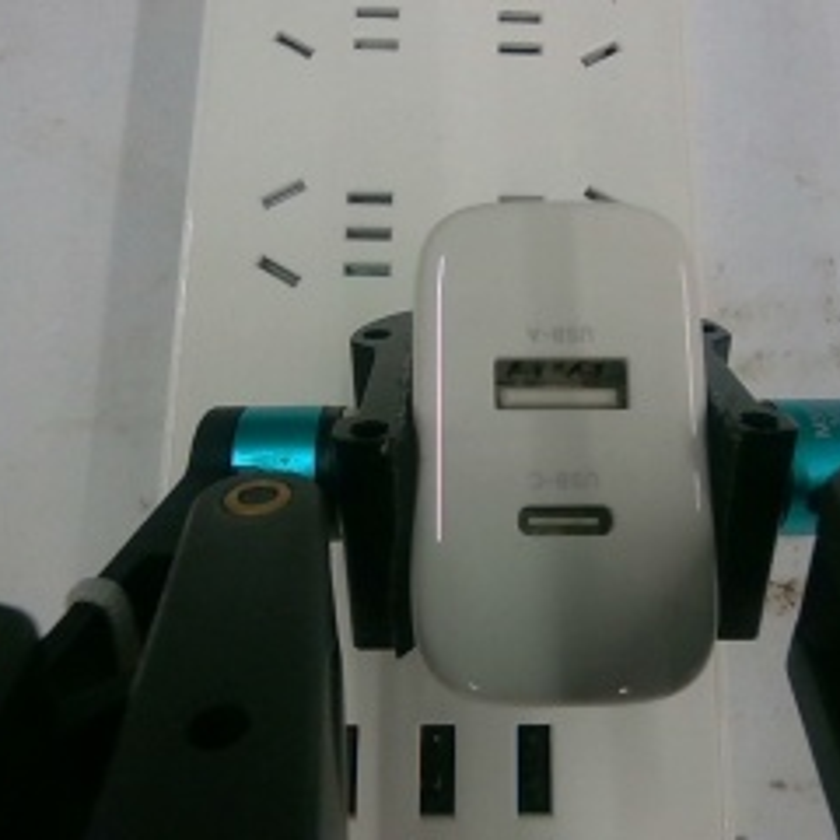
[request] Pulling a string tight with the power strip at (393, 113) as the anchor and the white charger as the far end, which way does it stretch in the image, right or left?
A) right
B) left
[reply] A) right
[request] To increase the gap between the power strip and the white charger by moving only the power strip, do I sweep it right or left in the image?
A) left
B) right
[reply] A) left
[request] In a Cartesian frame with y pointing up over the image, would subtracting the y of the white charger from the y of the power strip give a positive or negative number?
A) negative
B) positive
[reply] B) positive
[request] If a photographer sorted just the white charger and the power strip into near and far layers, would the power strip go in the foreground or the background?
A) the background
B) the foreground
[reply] A) the background
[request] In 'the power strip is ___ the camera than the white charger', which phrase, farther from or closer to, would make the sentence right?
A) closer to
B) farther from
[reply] B) farther from
